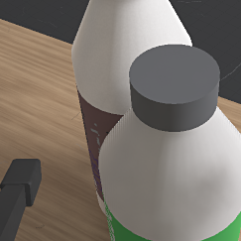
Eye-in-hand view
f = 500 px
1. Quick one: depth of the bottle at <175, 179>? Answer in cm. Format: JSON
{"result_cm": 17}
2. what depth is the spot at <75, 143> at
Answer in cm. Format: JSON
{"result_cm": 34}
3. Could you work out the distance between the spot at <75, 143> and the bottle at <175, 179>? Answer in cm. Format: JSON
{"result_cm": 18}
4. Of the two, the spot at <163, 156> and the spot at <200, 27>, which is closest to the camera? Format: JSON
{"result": "spot at <163, 156>"}
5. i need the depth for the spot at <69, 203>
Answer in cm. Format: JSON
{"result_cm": 31}
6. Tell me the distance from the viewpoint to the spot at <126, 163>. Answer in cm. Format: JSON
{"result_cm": 18}
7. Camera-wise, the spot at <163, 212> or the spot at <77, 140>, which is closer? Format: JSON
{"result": "spot at <163, 212>"}
